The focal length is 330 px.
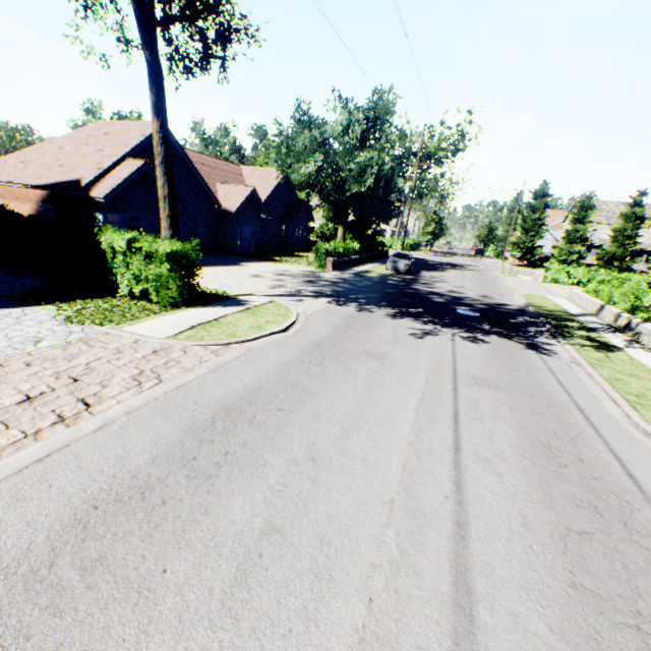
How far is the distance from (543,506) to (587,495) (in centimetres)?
88

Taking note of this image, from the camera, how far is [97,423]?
5.03 m

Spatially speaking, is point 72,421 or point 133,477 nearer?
point 133,477

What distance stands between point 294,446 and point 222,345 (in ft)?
14.0

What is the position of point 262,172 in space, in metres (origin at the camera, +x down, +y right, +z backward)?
(-15.52, -6.34, -33.00)

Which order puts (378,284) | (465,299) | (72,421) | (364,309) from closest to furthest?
(72,421)
(364,309)
(465,299)
(378,284)

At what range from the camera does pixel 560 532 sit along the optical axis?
4090 millimetres

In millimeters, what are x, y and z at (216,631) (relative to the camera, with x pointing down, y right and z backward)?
(2581, -923, -2748)

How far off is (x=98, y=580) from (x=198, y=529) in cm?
92

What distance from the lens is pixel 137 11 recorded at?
355 inches

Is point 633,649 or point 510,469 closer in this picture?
point 633,649

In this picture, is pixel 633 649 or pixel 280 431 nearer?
pixel 633 649

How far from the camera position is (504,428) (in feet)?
20.4

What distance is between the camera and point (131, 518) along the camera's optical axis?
3623mm

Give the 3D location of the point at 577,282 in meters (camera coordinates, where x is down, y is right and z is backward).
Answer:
(-4.35, 25.33, -32.75)

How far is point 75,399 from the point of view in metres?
5.55

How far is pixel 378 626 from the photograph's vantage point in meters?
2.92

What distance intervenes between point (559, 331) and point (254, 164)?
38828 mm

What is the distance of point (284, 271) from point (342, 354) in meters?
13.5

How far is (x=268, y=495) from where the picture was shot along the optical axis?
412 centimetres

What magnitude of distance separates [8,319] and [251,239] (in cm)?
2248

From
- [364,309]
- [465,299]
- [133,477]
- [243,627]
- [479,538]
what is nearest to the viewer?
[243,627]

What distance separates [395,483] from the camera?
4.57 metres
